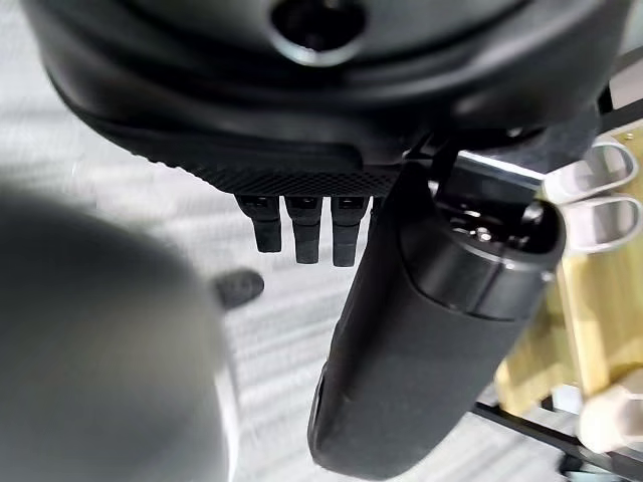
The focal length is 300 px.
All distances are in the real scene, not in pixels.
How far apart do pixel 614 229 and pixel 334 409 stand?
2.115 ft

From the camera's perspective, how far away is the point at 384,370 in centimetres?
6.5

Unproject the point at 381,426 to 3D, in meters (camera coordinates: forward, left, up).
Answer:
(0.074, -0.011, -0.042)

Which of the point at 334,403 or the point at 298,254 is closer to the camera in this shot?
the point at 334,403

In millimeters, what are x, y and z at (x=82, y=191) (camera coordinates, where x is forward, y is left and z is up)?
(430, 359, 88)

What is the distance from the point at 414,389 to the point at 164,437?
0.179 m

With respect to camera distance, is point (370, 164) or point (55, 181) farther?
point (55, 181)

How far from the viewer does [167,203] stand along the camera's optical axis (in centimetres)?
48.0

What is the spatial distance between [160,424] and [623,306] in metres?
0.742

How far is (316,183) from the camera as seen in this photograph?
8.1cm

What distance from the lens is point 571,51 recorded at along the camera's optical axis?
0.045 m

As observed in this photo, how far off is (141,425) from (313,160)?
209 millimetres

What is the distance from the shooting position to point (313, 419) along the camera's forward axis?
3.48 inches

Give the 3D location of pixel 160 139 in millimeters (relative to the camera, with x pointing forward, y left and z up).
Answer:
(61, 35, 23)

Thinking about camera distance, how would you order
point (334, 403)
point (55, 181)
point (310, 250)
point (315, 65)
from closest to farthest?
point (315, 65) → point (334, 403) → point (310, 250) → point (55, 181)

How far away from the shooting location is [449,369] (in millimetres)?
63

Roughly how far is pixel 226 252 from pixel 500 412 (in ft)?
2.246

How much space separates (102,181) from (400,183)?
1.723 feet

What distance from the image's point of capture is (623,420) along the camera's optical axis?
1.579 ft

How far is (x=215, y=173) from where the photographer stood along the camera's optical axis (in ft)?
0.249

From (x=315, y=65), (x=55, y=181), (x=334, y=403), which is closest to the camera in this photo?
(x=315, y=65)

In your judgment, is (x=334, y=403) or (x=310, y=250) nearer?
(x=334, y=403)

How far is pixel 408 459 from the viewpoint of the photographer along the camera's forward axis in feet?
0.263
